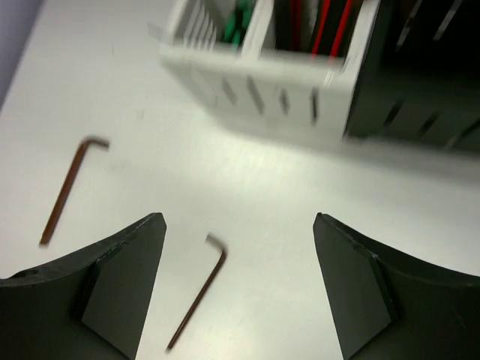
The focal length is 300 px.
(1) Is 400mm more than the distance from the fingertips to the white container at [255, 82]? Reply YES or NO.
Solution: YES
